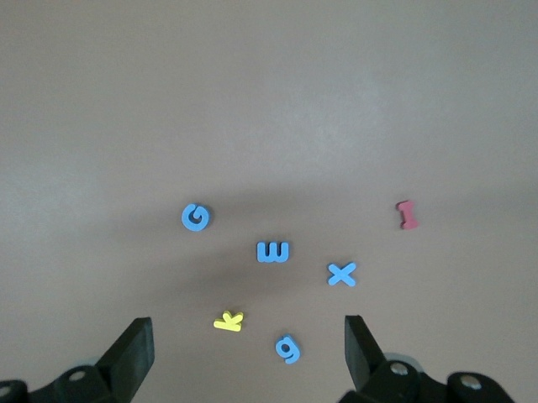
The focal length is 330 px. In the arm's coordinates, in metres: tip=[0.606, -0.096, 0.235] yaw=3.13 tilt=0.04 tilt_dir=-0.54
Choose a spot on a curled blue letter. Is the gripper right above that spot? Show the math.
Curled blue letter: pixel (195, 217)
Where the gripper would land: (266, 235)
Error right in the image ≈ -0.081 m
Error up in the image ≈ 0.023 m
Image right, in the arm's axes = (cos(yaw), sin(yaw)) = (cos(3.13), sin(3.13)) = (-1.000, 0.012)
Image up, in the arm's axes = (-sin(yaw), cos(yaw)) = (-0.012, -1.000)
Move = error right × image right + error up × image up = -0.081 × (-1.000, 0.012) + 0.023 × (-0.012, -1.000) = (0.081, -0.024) m
New position = tip + move = (0.606, -0.096) + (0.081, -0.024) = (0.687, -0.120) m
Length of the move = √(0.081² + (-0.024)²) = 0.084 m
Lined up (within 0.02 m)? 0.084 ≥ 0.02, so no
